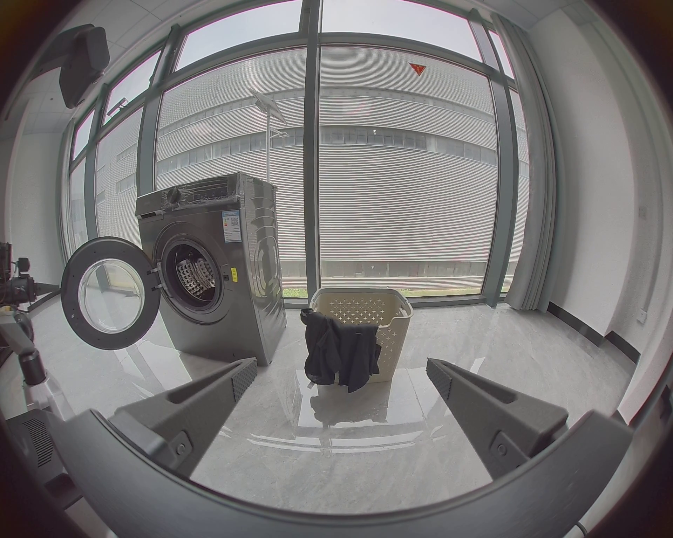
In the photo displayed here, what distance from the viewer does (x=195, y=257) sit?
0.78 meters

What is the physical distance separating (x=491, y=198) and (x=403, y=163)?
804mm

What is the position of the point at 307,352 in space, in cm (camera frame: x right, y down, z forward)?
(-15.8, 44.2, 90.1)

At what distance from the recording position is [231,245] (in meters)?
0.59

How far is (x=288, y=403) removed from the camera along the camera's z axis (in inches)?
23.94

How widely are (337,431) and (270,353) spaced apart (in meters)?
0.47

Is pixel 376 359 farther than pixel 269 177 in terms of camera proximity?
No

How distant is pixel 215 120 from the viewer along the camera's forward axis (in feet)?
3.16

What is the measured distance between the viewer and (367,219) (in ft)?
3.91

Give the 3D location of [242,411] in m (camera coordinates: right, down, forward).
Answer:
(-0.367, 0.556, 0.545)

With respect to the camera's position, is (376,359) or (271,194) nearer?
(376,359)

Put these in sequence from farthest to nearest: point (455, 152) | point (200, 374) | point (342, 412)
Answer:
point (455, 152), point (200, 374), point (342, 412)

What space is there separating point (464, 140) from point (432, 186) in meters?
0.48

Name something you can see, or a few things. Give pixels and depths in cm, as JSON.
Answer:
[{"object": "grey washing machine", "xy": [259, 238], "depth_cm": 70.9}, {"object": "black garment", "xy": [339, 349], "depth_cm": 59.3}, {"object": "cream laundry basket", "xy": [393, 308], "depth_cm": 81.3}]

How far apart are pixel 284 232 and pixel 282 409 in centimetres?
102.7

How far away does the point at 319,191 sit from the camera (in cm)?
113.4

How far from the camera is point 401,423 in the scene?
51.2cm

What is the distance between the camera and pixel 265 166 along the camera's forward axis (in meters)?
1.08
